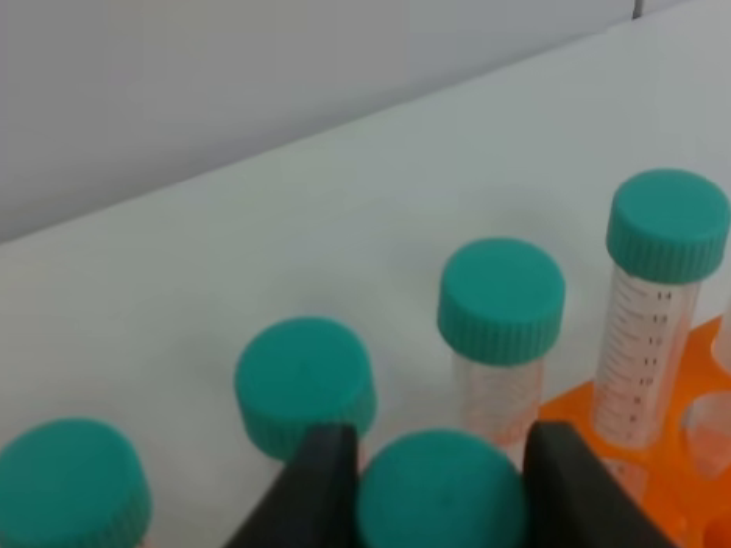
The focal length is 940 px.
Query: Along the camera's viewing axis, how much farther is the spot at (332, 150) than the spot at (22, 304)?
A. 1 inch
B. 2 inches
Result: B
